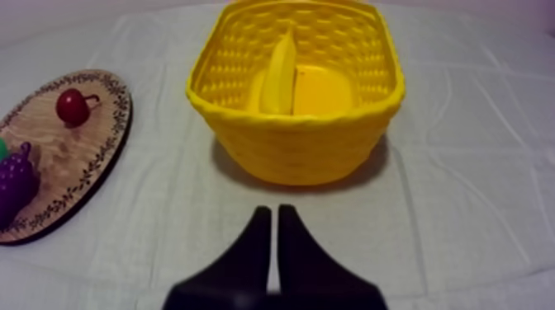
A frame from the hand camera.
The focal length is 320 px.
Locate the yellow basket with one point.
(298,152)
